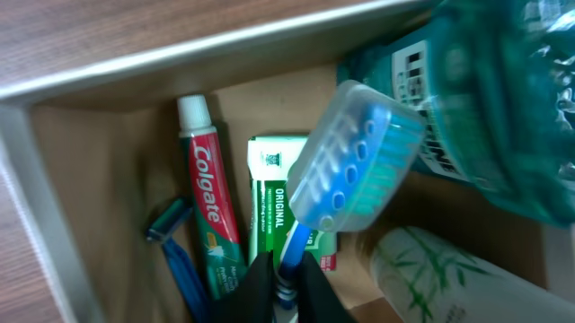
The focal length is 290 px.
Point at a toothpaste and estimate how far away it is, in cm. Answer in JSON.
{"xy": [199, 135], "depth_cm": 16.7}
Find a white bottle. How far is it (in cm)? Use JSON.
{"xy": [444, 287], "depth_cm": 13.3}
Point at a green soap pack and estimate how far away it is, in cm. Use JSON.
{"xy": [274, 151], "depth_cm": 16.8}
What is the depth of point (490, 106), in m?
0.09
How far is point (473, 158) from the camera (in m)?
0.10
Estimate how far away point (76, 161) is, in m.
0.11
